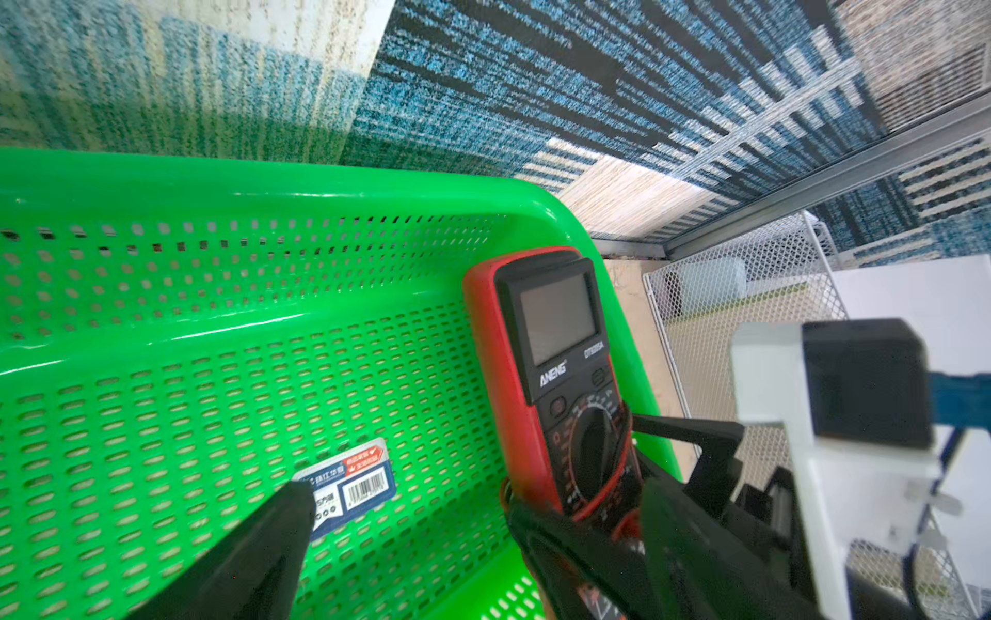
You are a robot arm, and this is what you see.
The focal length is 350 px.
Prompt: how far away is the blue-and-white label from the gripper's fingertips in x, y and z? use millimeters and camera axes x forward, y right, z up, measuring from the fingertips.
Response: 105, -75, -46

